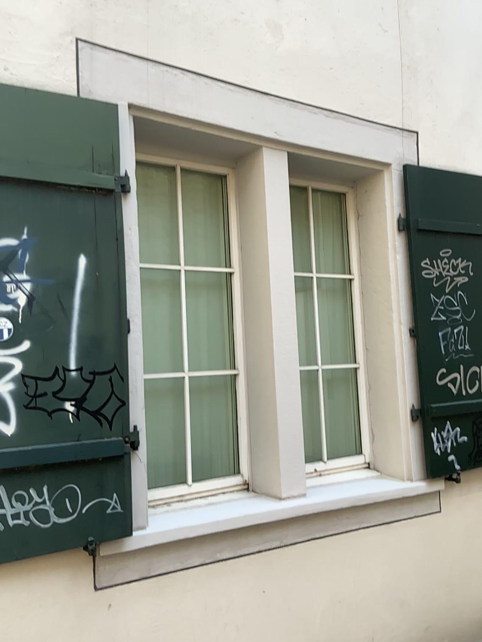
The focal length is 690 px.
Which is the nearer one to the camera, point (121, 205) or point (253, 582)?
point (121, 205)

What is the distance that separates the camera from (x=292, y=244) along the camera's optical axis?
11.8 ft

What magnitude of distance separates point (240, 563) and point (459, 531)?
1.50 meters

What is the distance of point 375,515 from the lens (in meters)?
3.45

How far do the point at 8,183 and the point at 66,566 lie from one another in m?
1.38

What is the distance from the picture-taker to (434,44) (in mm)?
3991

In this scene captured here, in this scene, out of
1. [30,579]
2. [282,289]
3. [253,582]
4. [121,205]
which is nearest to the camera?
[30,579]

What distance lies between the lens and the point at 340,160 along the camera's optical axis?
11.7 ft

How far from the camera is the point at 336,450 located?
12.3ft

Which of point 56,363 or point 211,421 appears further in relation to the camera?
point 211,421

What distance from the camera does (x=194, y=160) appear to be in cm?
327

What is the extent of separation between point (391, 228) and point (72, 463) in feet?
6.94

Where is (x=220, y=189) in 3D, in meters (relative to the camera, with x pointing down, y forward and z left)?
(-0.66, 3.45, 0.10)

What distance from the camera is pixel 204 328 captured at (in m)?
3.34

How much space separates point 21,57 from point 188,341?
1403 mm

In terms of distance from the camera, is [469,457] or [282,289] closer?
[282,289]

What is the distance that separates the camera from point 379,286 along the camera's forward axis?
12.4ft

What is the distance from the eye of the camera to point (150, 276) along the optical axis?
310 centimetres

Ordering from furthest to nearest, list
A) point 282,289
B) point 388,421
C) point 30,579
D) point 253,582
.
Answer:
point 388,421, point 282,289, point 253,582, point 30,579

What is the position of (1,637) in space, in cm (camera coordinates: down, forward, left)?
(105, 234, 79)

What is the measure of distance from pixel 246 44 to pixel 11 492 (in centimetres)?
219

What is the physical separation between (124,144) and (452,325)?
2.09 metres

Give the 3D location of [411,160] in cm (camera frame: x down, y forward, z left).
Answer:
(-89, 380, -95)
